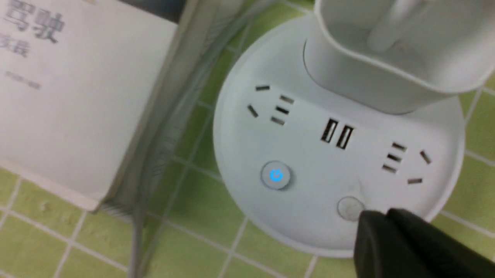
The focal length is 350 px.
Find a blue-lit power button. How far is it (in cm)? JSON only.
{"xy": [275, 172], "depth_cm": 18.2}
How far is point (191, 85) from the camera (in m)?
0.207
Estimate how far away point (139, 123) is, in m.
0.184
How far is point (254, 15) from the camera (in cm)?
21.3
